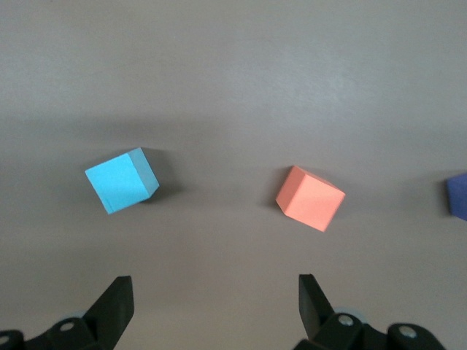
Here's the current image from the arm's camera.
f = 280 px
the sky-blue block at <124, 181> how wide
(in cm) From the image, the width of the sky-blue block at <124, 181> is estimated at 7.4 centimeters.
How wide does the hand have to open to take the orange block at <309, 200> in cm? To grasp the orange block at <309, 200>, the gripper must open about 8.1 centimeters.
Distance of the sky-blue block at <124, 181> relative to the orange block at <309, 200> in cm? The vector from the orange block at <309, 200> to the sky-blue block at <124, 181> has a length of 22.9 centimeters.
